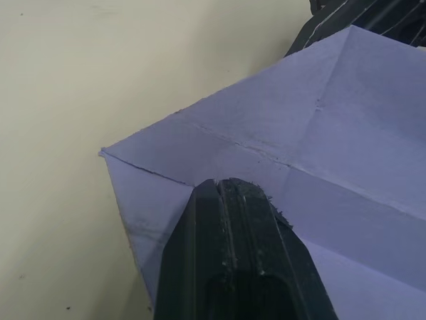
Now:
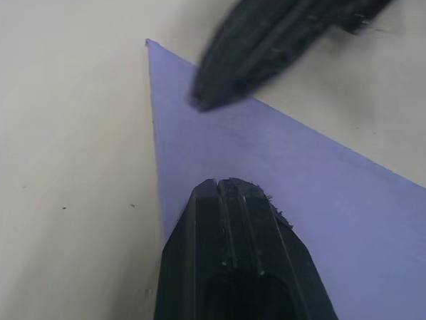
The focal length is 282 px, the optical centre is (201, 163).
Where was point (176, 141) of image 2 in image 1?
hidden
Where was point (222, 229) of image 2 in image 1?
on the gripper
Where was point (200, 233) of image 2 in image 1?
on the gripper
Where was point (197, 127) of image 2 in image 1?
hidden
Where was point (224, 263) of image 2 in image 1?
on the gripper
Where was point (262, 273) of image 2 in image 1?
on the gripper
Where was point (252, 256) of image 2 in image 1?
on the gripper
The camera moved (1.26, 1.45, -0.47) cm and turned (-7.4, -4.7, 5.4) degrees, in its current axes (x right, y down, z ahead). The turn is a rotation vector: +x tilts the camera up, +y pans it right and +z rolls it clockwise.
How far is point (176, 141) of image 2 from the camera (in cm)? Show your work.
Match in image 1: hidden, so can't triangulate
Depth by eye ≈ 10.4 cm
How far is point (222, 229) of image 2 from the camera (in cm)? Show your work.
Match in image 1: it moves with the camera, so can't triangulate
Depth by eye ≈ 6.4 cm
